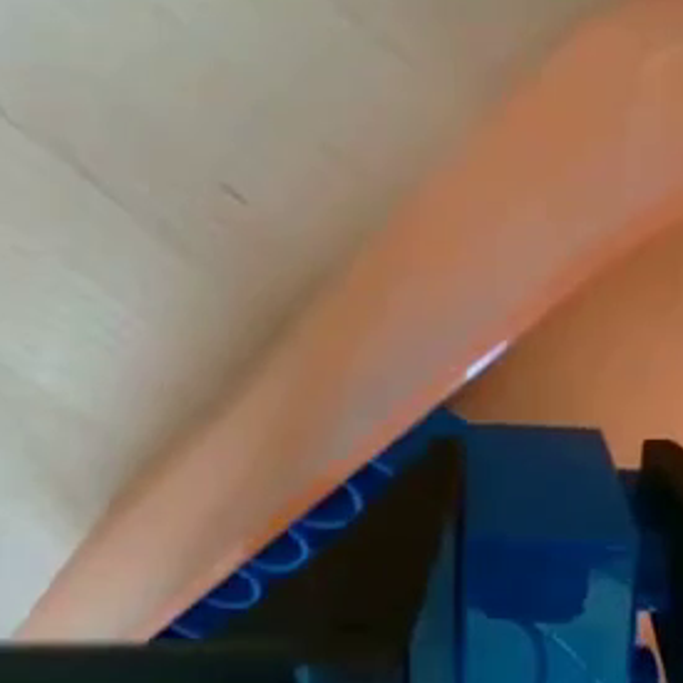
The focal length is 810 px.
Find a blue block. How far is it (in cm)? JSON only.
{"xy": [547, 512], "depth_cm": 8.8}
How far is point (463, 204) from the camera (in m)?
0.117
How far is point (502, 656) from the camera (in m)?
0.085
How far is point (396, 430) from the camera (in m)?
0.124
